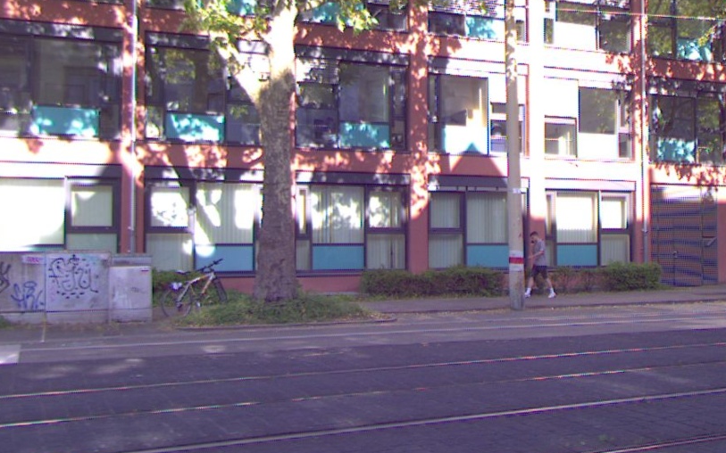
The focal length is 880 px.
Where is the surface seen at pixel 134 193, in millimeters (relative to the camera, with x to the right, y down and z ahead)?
(-5478, -783, 21946)

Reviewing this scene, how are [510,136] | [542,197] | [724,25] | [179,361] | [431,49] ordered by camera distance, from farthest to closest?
[724,25], [542,197], [431,49], [510,136], [179,361]

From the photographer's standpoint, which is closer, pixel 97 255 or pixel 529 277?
pixel 97 255

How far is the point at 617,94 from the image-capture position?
26.8 meters

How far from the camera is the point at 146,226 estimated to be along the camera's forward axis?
2248 cm

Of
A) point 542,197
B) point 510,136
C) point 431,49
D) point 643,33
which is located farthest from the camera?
point 643,33

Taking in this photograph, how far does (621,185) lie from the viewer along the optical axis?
26752 mm

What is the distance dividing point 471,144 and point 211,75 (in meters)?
8.31

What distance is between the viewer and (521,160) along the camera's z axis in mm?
25393

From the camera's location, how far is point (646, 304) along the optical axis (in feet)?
63.2

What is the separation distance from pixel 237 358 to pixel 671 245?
809 inches

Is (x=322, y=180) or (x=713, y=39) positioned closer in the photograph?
(x=322, y=180)

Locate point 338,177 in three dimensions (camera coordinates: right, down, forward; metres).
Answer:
(-0.61, -1.26, 24.03)

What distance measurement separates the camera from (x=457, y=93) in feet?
87.9

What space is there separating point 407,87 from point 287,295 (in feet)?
28.3

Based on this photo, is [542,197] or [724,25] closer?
[542,197]

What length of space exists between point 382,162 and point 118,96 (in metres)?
6.91

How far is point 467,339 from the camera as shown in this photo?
11.5 metres

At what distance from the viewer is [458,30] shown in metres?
24.8

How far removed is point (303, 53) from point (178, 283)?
7.99 m

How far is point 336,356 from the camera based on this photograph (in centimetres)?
1017

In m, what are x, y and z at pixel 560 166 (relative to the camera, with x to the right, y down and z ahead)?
(5.92, -1.71, 25.79)

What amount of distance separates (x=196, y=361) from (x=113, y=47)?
14.0 metres
